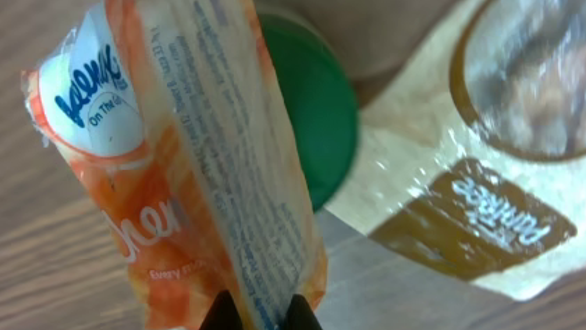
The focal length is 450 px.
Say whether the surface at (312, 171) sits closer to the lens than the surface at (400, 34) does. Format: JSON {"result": true}
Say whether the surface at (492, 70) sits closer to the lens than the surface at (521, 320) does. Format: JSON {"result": true}
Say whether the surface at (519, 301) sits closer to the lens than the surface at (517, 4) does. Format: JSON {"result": false}
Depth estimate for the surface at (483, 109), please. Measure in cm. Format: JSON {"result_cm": 19.0}
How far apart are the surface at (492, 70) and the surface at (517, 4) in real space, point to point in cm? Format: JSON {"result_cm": 2.8}
